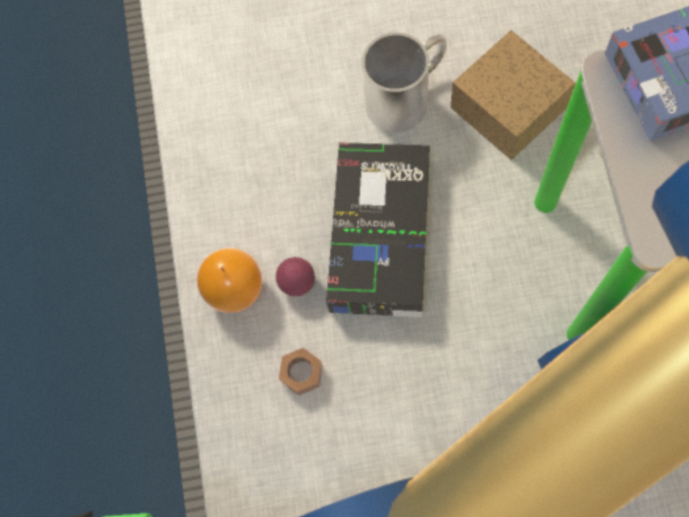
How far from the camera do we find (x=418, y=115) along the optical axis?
0.894 m

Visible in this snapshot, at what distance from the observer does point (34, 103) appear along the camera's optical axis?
1222 millimetres

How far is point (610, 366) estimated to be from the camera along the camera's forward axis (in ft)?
1.227

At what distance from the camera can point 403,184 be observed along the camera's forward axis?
0.847m

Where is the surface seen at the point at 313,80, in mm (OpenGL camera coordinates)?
(-34, 195, -939)

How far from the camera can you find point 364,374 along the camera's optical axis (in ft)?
2.699

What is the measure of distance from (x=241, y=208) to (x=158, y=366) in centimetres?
80.1

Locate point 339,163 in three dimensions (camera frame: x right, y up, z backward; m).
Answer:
(-0.005, 0.096, -0.860)

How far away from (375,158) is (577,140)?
0.719ft

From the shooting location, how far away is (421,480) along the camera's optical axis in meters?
0.434

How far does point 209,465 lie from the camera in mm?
803

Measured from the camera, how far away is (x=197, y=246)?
88.1 centimetres
